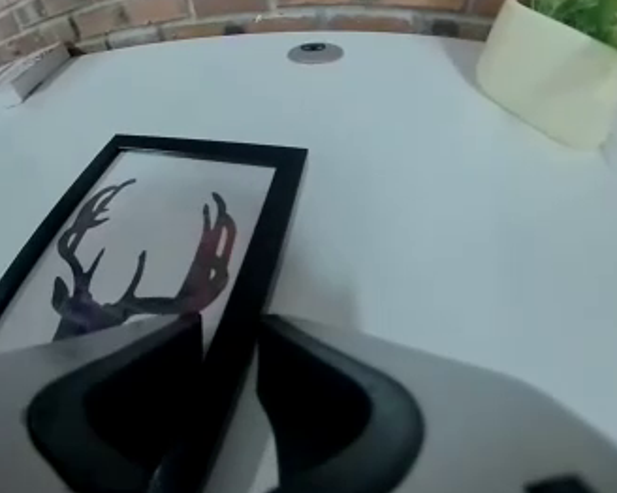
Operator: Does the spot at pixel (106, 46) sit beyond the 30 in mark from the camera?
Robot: no
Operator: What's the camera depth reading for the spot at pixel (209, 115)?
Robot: about 8.1 in
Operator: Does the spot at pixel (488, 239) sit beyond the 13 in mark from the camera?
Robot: no
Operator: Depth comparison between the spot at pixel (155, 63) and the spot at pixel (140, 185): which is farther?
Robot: the spot at pixel (155, 63)
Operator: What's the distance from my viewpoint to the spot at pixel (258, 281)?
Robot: about 5.5 in
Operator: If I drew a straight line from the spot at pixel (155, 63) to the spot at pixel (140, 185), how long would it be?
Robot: about 9.0 in
